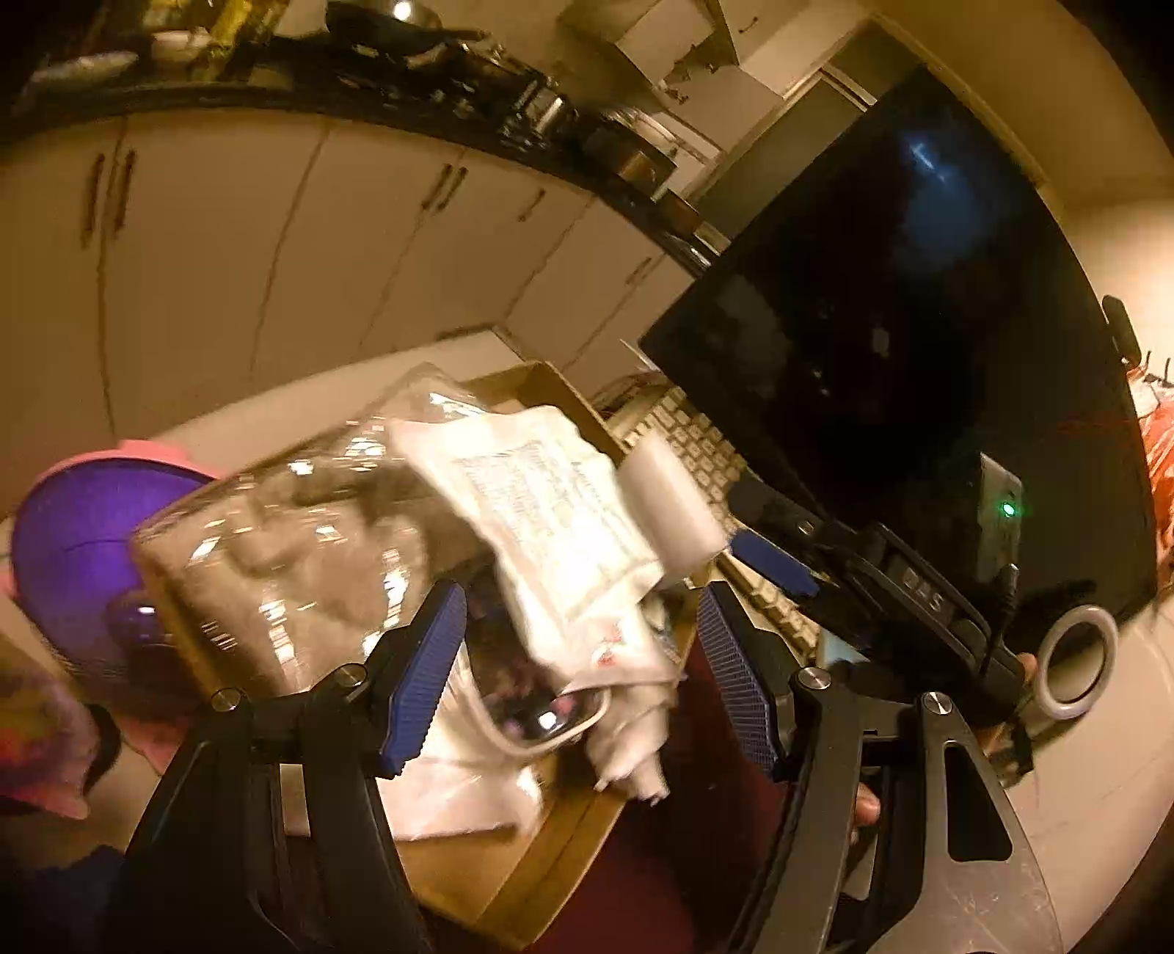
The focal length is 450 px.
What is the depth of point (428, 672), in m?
0.08
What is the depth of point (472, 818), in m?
0.12
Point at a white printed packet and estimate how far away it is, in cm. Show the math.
Location: (536, 492)
Edge pixels: (478, 417), (651, 681)
Size in the image = √((651 − 478)² + (681 − 417)²) = 316 px
True size ≈ 13.4 cm
Depth = focal length × true size ÷ size in the image = 450 × 13.4 ÷ 316 = 19.1 cm
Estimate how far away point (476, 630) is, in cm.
15.7
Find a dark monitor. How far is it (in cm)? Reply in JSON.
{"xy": [907, 319], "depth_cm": 28.3}
